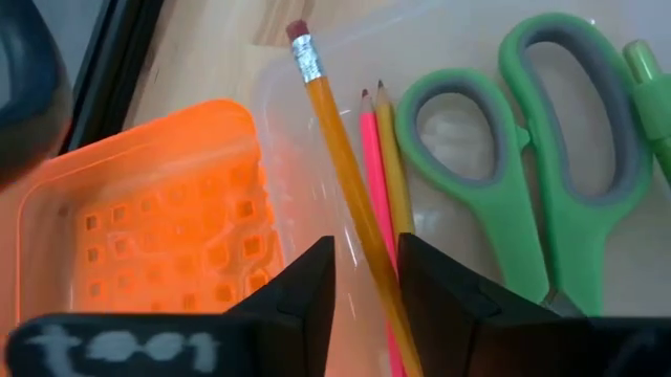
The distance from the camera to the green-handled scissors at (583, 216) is 102 mm.
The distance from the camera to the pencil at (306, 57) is 103 mm.
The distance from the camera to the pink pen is 135 mm.
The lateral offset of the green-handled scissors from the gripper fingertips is 64 mm right.
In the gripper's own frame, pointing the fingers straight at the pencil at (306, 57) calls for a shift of 20 mm left and 59 mm up.
